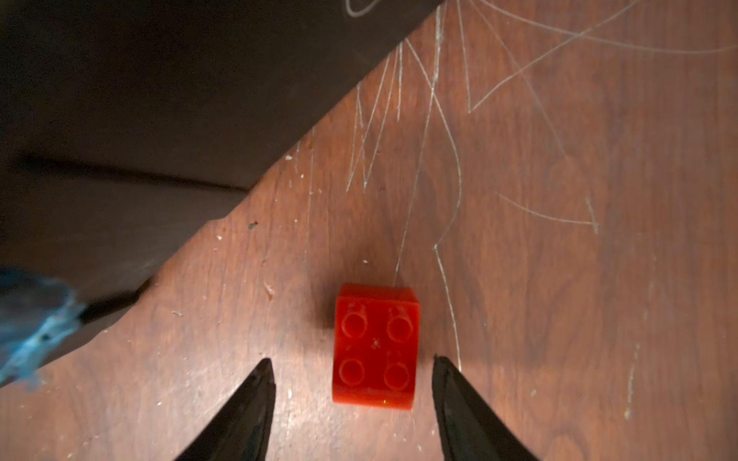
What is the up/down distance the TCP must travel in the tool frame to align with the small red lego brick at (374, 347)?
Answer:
up by 0.6 centimeters
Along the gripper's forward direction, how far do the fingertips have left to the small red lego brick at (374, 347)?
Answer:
0.6 centimeters
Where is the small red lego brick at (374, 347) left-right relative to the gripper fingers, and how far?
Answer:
right by 0.6 centimeters
